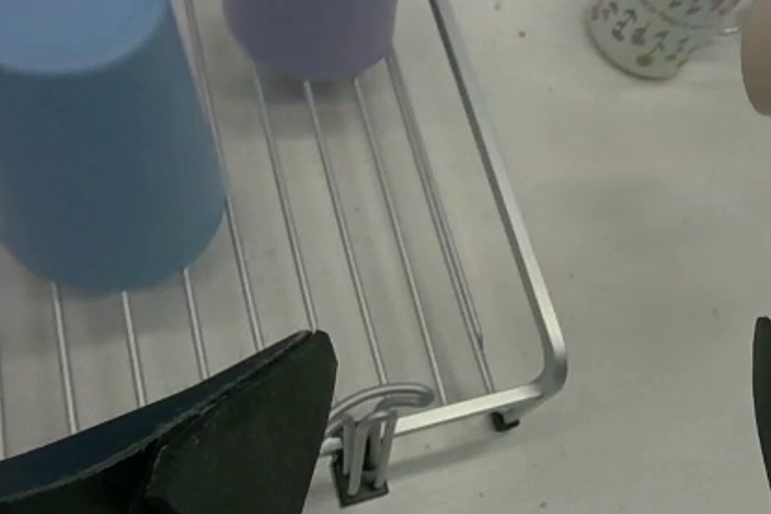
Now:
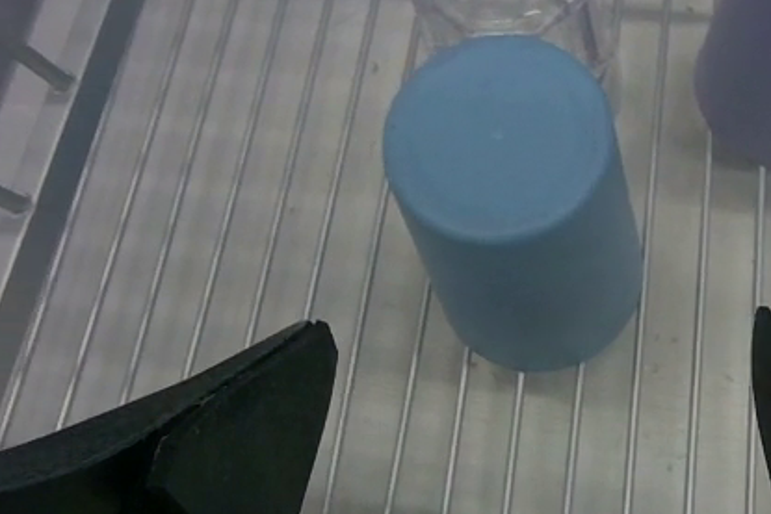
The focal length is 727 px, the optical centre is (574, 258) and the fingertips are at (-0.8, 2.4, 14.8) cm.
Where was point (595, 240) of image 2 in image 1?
[174, 109]
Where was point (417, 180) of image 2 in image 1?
out of view
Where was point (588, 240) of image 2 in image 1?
[167, 99]
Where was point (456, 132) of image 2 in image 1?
out of view
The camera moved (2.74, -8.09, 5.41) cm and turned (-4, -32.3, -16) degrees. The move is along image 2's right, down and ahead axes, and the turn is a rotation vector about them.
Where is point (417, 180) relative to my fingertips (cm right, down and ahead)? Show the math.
Match in image 1: out of view, so can't triangulate
Depth by eye ≈ 18.0 cm
Right of the camera = (x − centre x) × depth ÷ focal length = (417 − 574) × 18.0 ÷ 727 = -3.9 cm
Down from the camera = (y − centre y) × depth ÷ focal length = (180 − 258) × 18.0 ÷ 727 = -1.9 cm
From the fingertips = (right, down, depth) − fingertips = (-3.9, -1.9, 18.0) − (-0.8, 2.4, 14.8) = (-3.1, -4.3, 3.2) cm
Is that point where the fingertips would close? no
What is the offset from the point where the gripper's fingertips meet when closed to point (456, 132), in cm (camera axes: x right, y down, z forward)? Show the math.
Match in image 1: out of view, so can't triangulate
Depth by eye ≈ 18.3 cm
Right of the camera = (x − centre x) × depth ÷ focal length = (456 − 574) × 18.3 ÷ 727 = -3.0 cm
Down from the camera = (y − centre y) × depth ÷ focal length = (132 − 258) × 18.3 ÷ 727 = -3.2 cm
From the fingertips = (right, down, depth) − fingertips = (-3.0, -3.2, 18.3) − (-0.8, 2.4, 14.8) = (-2.2, -5.6, 3.5) cm
Is that point where the fingertips would close? no
